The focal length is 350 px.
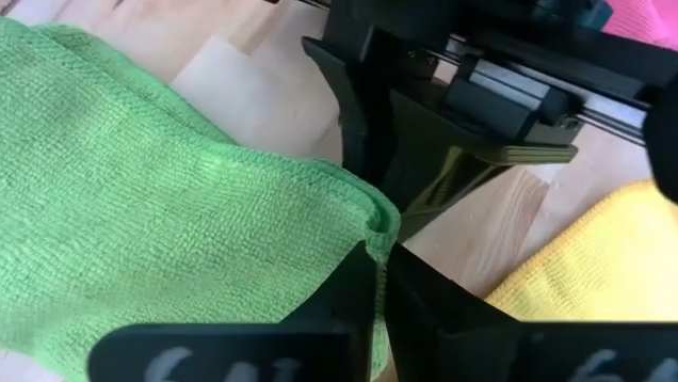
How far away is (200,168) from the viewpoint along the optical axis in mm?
138

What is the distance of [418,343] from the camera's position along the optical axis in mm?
67

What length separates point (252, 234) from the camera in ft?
0.413

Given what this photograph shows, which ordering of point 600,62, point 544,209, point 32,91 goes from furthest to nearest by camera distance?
point 544,209 > point 32,91 > point 600,62

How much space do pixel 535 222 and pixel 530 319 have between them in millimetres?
44

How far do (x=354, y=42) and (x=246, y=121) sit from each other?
0.075 m

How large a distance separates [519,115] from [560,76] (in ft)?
0.034

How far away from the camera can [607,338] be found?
0.112 ft

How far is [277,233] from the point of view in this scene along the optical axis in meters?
0.125

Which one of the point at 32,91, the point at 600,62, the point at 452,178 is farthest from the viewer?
the point at 32,91

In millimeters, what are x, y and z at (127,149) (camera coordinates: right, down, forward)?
(-86, -17, 140)

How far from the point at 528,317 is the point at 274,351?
14.6cm

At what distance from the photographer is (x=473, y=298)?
6.7 centimetres

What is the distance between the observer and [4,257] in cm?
12.2

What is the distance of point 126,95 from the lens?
0.471 ft

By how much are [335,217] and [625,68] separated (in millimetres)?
85

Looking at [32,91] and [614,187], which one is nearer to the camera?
[32,91]

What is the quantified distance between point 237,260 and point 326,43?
8.0cm

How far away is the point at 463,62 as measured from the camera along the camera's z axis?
0.087 m

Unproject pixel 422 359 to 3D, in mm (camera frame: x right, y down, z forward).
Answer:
(16, 32, 64)

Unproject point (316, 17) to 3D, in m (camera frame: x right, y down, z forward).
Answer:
(-0.012, -0.087, 0.173)

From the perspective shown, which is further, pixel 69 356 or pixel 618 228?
pixel 618 228
